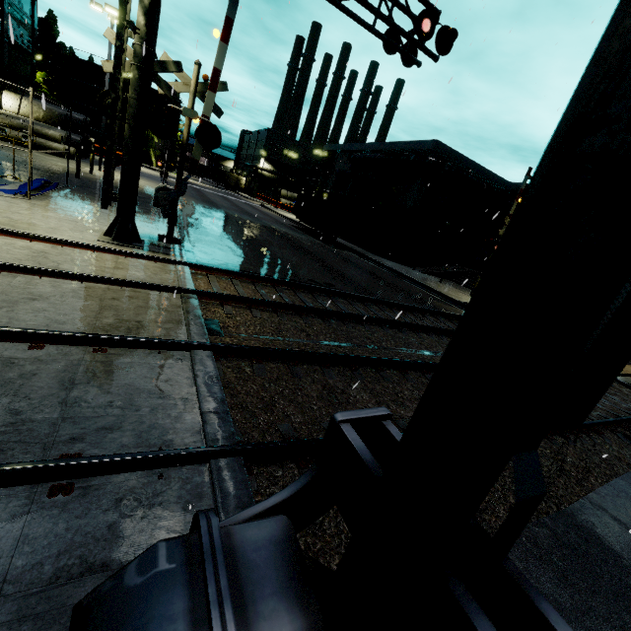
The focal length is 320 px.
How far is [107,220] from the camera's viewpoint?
1053 centimetres

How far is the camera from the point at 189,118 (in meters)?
9.29

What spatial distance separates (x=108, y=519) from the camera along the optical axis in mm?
2316

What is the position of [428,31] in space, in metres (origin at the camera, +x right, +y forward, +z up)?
(3.21, 8.97, 8.09)

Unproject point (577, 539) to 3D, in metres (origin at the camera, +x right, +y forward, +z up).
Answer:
(3.31, 3.98, -2.83)

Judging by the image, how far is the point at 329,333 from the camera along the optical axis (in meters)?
7.81

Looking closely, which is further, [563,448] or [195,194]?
[195,194]

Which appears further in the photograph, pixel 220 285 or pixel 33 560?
pixel 220 285

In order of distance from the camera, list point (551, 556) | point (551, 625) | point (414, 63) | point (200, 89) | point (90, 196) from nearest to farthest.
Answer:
1. point (551, 625)
2. point (551, 556)
3. point (200, 89)
4. point (414, 63)
5. point (90, 196)

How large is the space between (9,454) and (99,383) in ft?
3.55

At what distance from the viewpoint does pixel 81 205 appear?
446 inches

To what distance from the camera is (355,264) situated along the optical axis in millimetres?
21594

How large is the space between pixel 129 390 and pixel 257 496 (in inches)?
74.3

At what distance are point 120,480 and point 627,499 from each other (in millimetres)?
7416

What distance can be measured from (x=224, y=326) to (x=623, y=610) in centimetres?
655

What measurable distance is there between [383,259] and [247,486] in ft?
89.3

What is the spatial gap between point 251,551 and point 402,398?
5.28m

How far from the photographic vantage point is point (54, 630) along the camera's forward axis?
5.68ft

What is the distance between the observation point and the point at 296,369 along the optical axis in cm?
537

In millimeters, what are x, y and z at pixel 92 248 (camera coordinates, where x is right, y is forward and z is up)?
(-5212, 7363, 1553)

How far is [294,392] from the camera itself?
478 cm

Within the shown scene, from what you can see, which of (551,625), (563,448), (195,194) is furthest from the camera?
(195,194)
